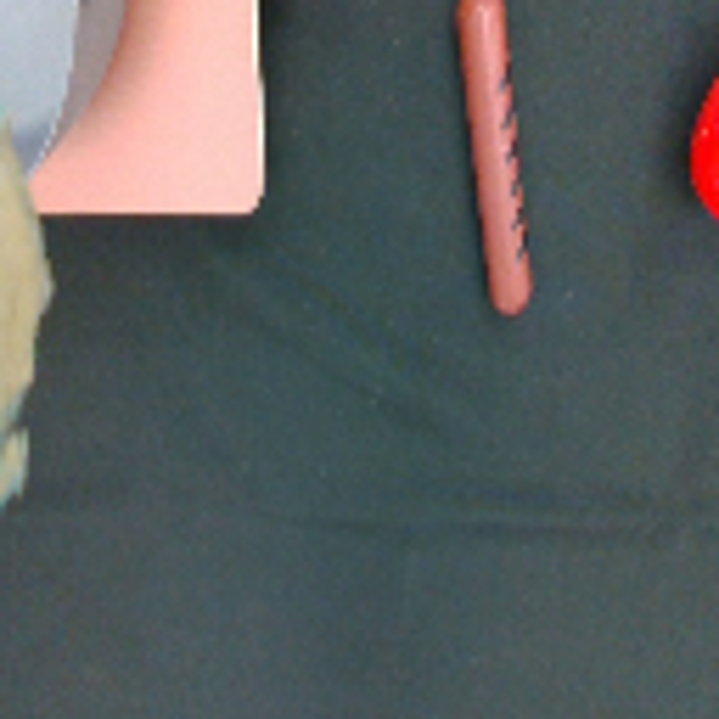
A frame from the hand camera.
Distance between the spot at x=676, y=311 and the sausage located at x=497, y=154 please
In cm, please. 11.6
